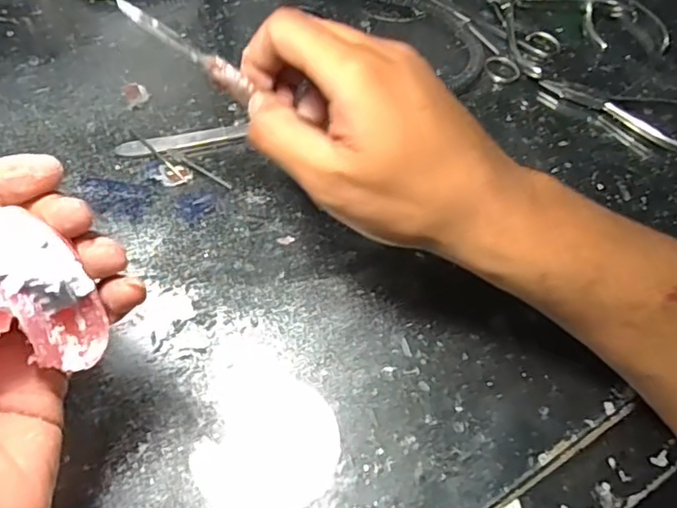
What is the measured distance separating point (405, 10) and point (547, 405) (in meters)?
0.33

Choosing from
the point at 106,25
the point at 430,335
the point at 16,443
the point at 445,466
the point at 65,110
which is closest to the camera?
the point at 16,443

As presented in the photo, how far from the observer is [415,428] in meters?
0.27

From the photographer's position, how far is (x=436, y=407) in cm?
27.6

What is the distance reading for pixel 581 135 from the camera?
0.37 m

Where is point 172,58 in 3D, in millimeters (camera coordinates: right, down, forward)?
(-124, -148, 410)

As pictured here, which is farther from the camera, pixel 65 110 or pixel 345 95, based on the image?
pixel 65 110

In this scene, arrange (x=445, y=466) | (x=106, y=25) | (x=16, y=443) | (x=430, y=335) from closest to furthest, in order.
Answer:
(x=16, y=443) → (x=445, y=466) → (x=430, y=335) → (x=106, y=25)

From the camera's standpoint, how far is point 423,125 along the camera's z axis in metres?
0.21

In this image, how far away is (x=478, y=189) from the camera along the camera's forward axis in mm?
221

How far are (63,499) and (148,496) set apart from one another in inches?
1.39

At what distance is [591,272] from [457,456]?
0.354ft

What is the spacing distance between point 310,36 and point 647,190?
0.25m

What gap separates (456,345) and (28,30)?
39.6cm

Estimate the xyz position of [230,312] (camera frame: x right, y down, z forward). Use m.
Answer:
(-0.057, 0.030, 0.301)

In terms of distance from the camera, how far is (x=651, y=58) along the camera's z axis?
415 millimetres

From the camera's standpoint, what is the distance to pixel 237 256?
1.052 ft

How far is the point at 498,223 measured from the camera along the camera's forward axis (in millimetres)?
222

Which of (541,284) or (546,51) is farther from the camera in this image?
(546,51)

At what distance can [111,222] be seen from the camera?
13.04 inches

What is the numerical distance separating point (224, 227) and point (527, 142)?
20.9 centimetres

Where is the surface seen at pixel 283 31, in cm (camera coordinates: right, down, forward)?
(-2.3, -9.3, 22.4)

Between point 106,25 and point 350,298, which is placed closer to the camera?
point 350,298
